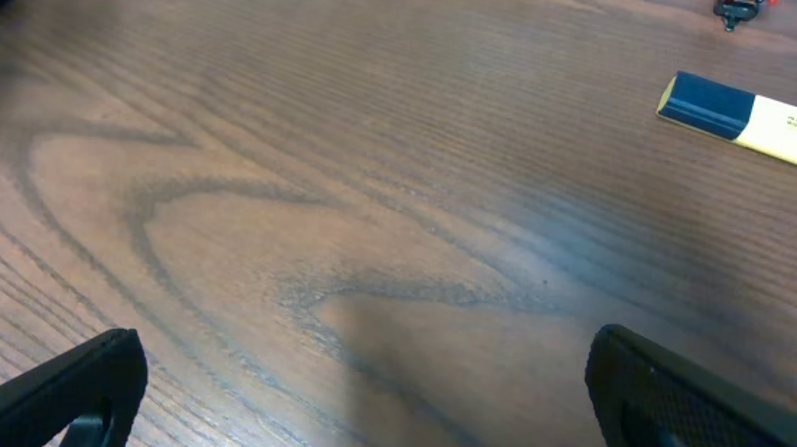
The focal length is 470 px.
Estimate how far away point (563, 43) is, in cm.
26.1
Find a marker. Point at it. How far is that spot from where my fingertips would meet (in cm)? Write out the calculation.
Where the fingertips would meet: at (361, 363), depth ≈ 9.5 cm
Marker: at (773, 127), depth ≈ 20.3 cm
Ahead = object depth − fingertip depth = 20.3 − 9.5 = 10.8 cm
Right of the fingertips ≈ 18.0 cm
Down from the fingertips ≈ -6.3 cm
Distance = √(ahead² + right² + down²) = √(10.8² + 18.0² + (-6.3)²) = 21.9 cm
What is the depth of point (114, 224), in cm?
22.7
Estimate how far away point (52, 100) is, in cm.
27.4
